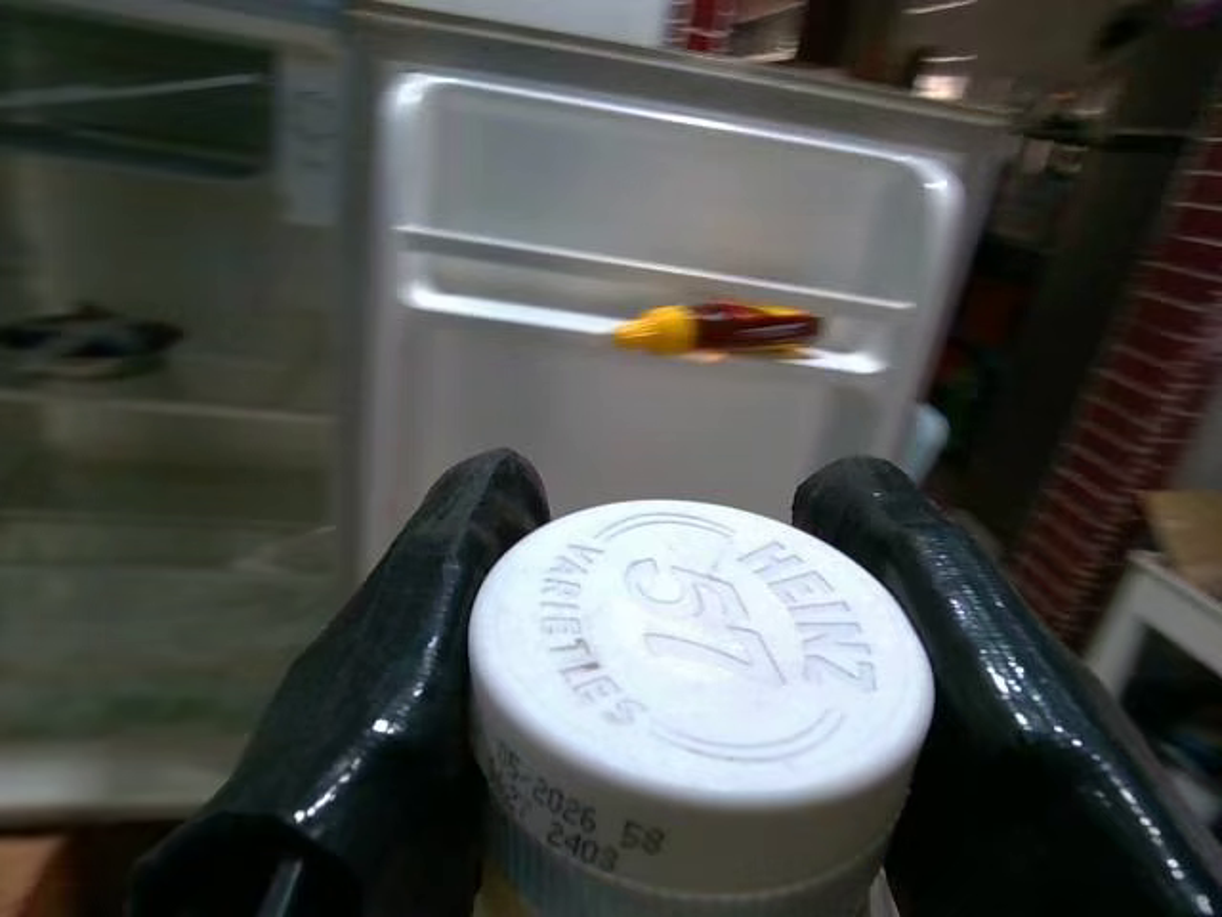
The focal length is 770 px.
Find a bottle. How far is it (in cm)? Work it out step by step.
Position in the image: (695, 679)
Endpoints: (474, 708), (932, 708)
Size in the image = 932 - 474 = 458 px
Actual size: about 3.6 cm
Distance from the camera = focal length * actual size / size in the image = 770 * 3.6 / 458 = 6.1 cm
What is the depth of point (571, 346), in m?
0.538
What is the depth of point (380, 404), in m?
0.555
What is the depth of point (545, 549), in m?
0.070
